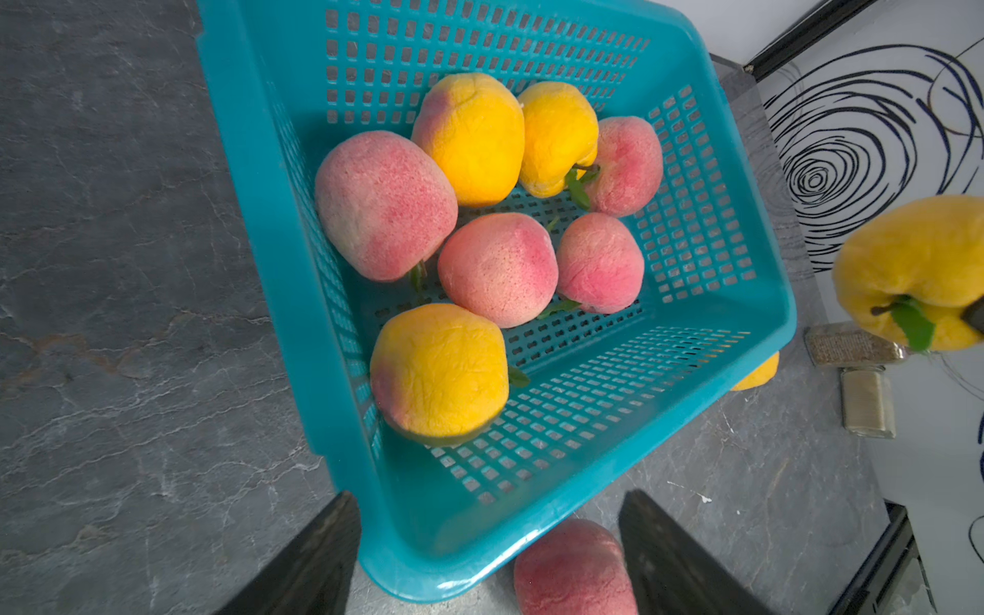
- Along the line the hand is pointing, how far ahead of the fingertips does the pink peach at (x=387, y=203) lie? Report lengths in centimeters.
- 10.5 centimeters
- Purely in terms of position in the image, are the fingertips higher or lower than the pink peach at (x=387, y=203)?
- lower
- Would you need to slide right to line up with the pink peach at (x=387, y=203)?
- no
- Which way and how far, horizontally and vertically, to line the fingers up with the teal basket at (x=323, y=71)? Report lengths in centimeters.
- 9.1 centimeters left; 11.2 centimeters up
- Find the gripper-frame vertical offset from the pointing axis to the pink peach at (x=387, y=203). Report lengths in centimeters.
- 5.7 centimeters up
